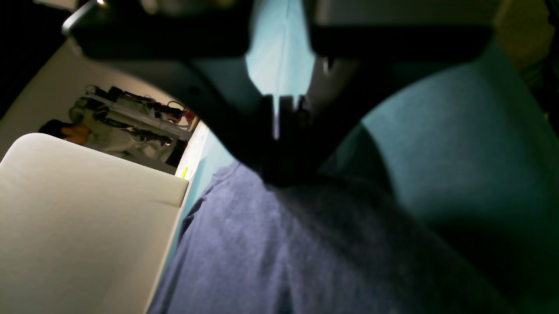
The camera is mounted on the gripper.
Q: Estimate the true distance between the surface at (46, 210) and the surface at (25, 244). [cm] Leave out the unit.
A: 8.6
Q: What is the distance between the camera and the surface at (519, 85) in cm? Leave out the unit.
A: 9.4
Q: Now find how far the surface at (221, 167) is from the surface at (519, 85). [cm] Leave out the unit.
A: 38.7
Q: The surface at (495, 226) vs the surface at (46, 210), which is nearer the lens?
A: surface at (495, 226)
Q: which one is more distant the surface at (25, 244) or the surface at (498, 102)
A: surface at (25, 244)
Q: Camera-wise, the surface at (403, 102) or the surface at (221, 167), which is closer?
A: surface at (403, 102)
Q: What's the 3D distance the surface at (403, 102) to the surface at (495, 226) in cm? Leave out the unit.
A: 7.3
